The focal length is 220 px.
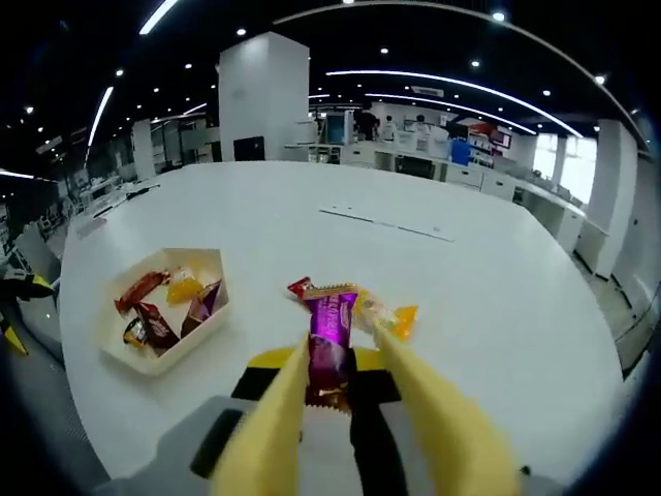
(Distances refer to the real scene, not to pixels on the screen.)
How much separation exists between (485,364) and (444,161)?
2.14m

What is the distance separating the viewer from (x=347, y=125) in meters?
2.00

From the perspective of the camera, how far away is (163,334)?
0.15 metres

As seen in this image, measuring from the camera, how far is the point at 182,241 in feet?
1.17

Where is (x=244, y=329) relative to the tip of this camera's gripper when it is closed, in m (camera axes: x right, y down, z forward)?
(-0.094, 0.024, 0.074)

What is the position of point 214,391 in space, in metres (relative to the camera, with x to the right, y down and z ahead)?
(-0.095, 0.119, 0.139)

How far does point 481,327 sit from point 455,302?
4.9 centimetres

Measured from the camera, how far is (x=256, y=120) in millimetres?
2408

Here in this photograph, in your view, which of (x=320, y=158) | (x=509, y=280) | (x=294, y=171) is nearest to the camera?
(x=509, y=280)

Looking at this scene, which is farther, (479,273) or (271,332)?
(479,273)

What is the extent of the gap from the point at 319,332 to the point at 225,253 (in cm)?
26.4

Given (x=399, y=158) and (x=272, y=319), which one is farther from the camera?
(x=399, y=158)

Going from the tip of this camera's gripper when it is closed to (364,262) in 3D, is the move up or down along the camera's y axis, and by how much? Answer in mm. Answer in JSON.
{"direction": "up", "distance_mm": 40}

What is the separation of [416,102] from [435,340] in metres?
6.34

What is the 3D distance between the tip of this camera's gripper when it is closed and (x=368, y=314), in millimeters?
85

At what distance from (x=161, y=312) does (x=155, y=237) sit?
0.883 feet

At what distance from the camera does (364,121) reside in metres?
3.64

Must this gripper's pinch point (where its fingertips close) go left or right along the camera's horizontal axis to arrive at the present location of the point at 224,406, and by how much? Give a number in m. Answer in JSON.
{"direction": "left", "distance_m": 0.044}

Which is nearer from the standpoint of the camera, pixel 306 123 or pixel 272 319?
pixel 272 319

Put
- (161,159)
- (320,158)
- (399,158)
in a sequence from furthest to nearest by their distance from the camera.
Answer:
(161,159)
(320,158)
(399,158)

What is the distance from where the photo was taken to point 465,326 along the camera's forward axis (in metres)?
0.20

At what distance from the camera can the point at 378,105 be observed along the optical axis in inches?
195.64

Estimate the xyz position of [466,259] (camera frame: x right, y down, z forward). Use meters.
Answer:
(0.241, 0.014, 0.313)

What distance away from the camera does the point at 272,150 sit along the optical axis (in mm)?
2599

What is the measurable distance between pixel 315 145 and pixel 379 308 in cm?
242.0

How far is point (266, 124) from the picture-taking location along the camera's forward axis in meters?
2.39

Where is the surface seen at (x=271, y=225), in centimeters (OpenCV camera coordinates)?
(-10.5, -5.1, 40.9)
